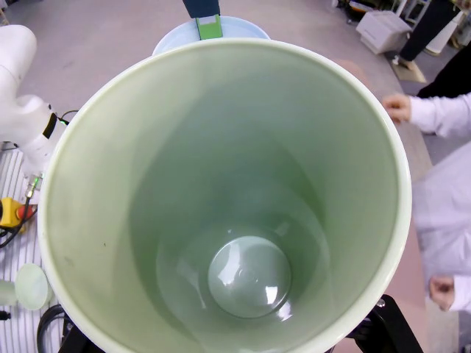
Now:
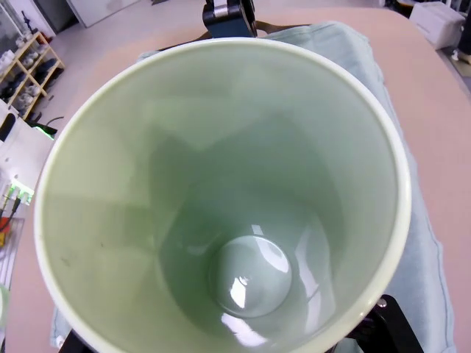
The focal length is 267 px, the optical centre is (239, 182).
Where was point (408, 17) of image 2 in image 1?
[357, 22]
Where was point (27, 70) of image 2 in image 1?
out of view
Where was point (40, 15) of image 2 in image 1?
out of view
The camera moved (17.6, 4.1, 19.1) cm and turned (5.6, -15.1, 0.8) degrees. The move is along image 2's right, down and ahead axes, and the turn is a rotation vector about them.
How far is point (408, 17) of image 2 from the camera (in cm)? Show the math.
Same point in image 1: (357, 22)
Lens distortion: too large to triangulate
Depth ≈ 165.4 cm
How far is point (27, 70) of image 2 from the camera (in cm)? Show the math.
Same point in image 1: out of view, so can't triangulate
Depth ≈ 195.6 cm
